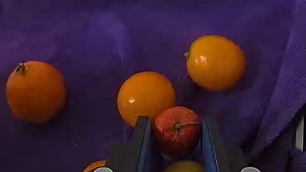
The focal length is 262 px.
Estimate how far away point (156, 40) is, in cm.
19.3
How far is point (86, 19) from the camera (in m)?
0.227
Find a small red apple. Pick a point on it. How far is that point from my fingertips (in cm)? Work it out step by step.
Where the fingertips would meet: at (177, 128), depth ≈ 12.9 cm
Small red apple: at (176, 135), depth ≈ 11.2 cm
Ahead = object depth - fingertip depth = 11.2 - 12.9 = -1.7 cm
Right of the fingertips ≈ 0.0 cm
Down from the fingertips ≈ -0.2 cm
Total distance = sqrt(ahead^2 + right^2 + down^2) = sqrt((-1.7)^2 + 0.0^2 + (-0.2)^2) = 1.7 cm
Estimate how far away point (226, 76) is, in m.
0.143
